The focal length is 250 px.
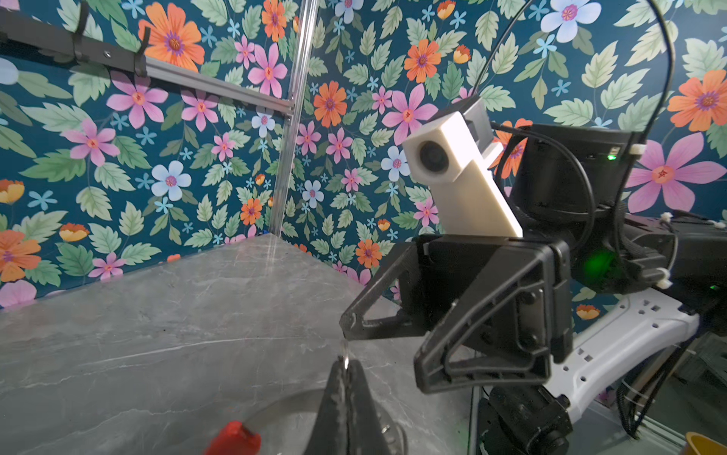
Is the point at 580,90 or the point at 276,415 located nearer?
the point at 276,415

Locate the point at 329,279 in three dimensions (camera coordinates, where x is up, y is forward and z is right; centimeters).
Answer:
(-13.1, 72.7, -5.4)

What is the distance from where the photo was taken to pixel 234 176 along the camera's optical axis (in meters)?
0.73

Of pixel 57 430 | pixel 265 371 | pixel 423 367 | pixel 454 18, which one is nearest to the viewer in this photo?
pixel 423 367

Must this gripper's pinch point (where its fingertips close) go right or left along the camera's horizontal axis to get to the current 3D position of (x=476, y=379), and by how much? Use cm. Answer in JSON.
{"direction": "right", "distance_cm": 6.0}

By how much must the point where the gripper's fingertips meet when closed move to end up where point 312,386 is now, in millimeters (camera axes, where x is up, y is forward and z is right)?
(-194, 334, -59)

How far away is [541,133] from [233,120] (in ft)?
2.25

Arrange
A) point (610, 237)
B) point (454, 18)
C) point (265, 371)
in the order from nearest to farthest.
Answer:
point (610, 237)
point (265, 371)
point (454, 18)

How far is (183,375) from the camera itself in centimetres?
38.8

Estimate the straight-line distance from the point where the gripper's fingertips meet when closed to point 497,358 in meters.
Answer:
0.09

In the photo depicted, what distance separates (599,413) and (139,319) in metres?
0.94

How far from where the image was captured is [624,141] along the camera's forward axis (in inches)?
6.35

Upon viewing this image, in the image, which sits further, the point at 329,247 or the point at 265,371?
the point at 329,247

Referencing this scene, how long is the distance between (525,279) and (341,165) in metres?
0.70

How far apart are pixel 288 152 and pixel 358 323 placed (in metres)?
0.78

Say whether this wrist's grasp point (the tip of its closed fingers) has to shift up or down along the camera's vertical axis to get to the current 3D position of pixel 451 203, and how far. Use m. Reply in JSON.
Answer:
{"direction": "up", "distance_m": 0.068}

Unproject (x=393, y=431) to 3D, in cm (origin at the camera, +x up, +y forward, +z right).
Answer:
(-29.4, 39.7, 7.1)

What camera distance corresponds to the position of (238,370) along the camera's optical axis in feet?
1.38

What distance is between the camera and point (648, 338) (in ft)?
1.02

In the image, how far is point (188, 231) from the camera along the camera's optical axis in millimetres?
668

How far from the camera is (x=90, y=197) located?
18.78 inches

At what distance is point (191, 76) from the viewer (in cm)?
52.6

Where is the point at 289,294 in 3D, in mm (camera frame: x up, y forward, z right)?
(-147, 623, -145)

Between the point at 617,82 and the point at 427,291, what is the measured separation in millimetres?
599

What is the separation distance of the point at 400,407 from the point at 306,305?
0.28 metres

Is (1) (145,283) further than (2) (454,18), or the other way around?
(2) (454,18)

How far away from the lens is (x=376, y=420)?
66mm
